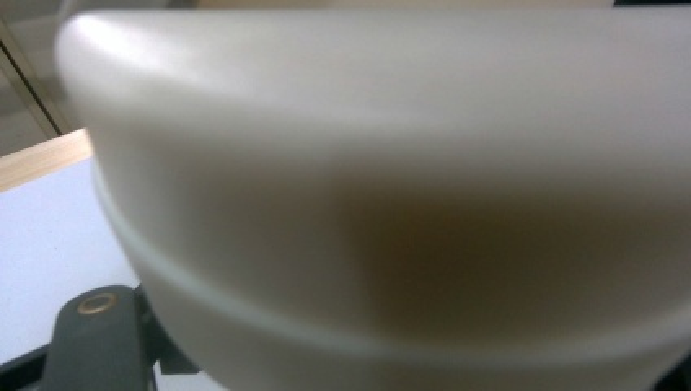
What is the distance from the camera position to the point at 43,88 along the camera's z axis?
41.48 inches

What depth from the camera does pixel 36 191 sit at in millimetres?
208

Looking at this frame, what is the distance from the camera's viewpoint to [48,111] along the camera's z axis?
3.553ft

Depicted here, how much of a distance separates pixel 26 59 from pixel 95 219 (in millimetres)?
1198

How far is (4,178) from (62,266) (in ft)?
0.52

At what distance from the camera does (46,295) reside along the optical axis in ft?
0.49

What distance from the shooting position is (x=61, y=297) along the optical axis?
5.90 inches

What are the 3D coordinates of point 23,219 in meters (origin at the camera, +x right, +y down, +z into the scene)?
(-0.174, 0.013, 0.190)

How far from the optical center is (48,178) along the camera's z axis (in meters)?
0.22

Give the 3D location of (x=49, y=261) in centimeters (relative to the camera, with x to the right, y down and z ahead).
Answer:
(-14.0, 3.1, 16.6)

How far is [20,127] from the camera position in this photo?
104.8 cm

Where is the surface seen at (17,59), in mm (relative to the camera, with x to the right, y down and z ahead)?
(-923, -383, 989)

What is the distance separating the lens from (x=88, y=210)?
0.633ft

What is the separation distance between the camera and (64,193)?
206 mm

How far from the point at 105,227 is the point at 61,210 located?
3.5 cm

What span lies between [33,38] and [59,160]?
1.07 metres
